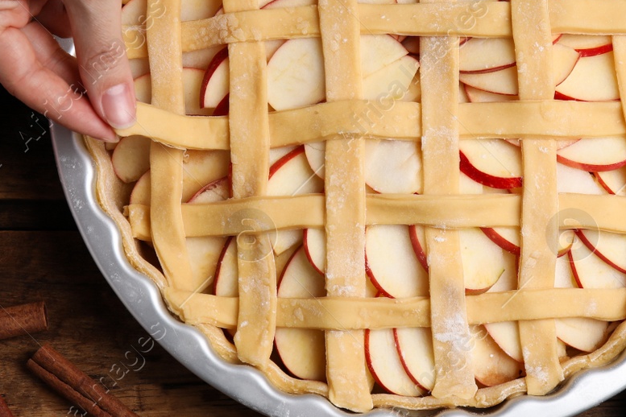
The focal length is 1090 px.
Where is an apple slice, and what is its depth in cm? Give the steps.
Position in the image: (301, 340)
Edges: (299, 250), (304, 378)
Span in the image = √((304 − 299)² + (378 − 250)²) = 128 px
True span ≈ 5.1 cm
Distance from the camera = focal length × true span ÷ span in the image = 1090 × 5.1 ÷ 128 = 43.4 cm
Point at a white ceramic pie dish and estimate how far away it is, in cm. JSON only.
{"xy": [512, 407], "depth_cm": 43.0}
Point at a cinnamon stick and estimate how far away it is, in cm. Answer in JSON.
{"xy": [104, 407], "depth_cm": 48.2}
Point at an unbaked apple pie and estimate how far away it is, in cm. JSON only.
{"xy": [424, 84], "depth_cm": 42.7}
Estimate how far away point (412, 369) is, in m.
0.43
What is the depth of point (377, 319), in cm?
42.3
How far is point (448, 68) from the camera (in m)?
0.43
